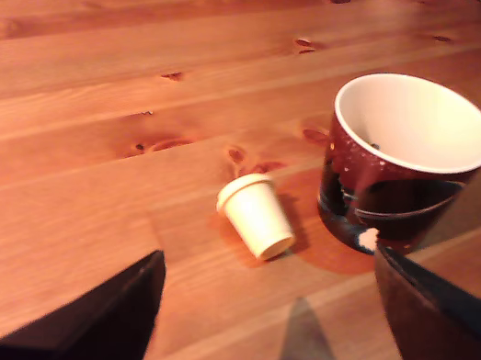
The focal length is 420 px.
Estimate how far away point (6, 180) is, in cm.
26.3
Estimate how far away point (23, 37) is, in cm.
38.3
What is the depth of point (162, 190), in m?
0.27
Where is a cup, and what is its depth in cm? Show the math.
Location: (408, 141)
Endpoints: (326, 227), (445, 88)
Size in the image = sqrt((445 - 326)**2 + (227 - 88)**2) = 183 px
Actual size ~ 10.6 cm
Depth = focal length * actual size / size in the image = 420 * 10.6 / 183 = 24.3 cm
